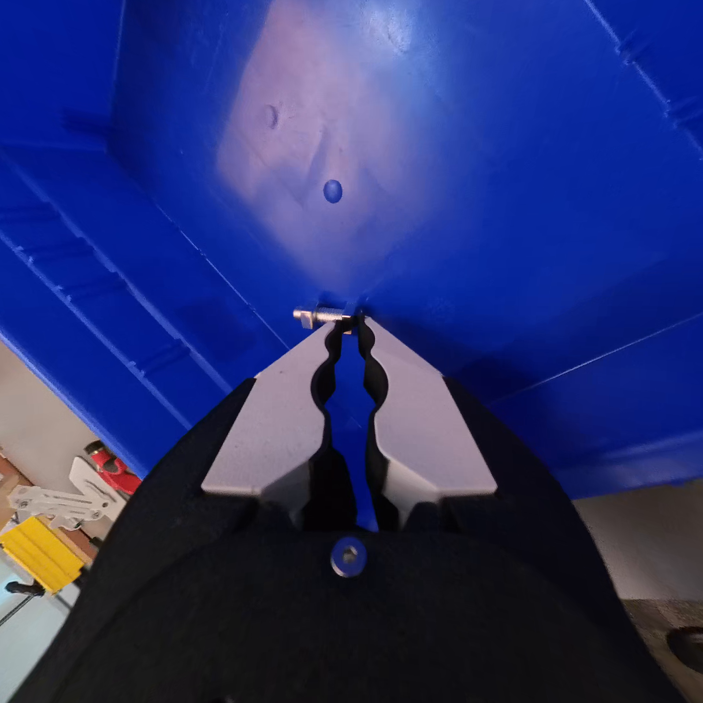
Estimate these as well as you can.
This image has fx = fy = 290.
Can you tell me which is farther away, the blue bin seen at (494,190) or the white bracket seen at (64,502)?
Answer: the white bracket
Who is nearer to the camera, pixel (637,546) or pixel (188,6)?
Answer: pixel (188,6)
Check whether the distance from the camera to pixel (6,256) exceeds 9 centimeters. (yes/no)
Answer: yes
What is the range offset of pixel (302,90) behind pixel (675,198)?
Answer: 3.1 centimeters
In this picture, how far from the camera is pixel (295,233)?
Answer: 15.5 centimeters
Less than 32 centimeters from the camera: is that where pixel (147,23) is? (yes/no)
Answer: yes
